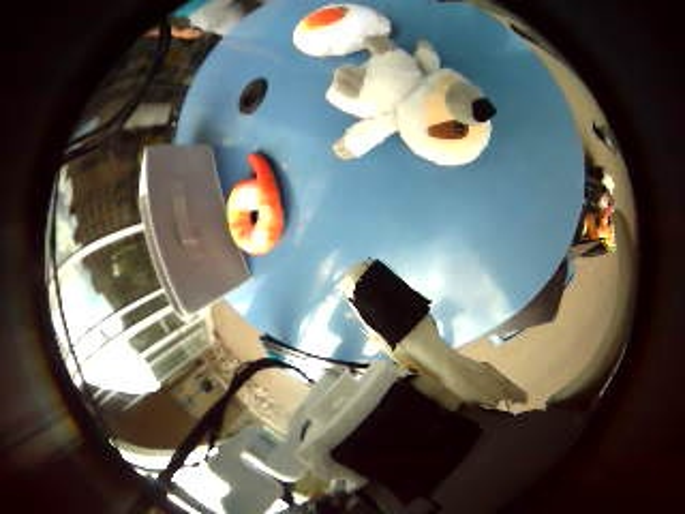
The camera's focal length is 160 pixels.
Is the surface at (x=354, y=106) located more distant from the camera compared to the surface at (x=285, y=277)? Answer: No
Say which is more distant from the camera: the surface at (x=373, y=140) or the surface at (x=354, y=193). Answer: The surface at (x=354, y=193)
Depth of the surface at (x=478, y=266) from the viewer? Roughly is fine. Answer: 6 inches
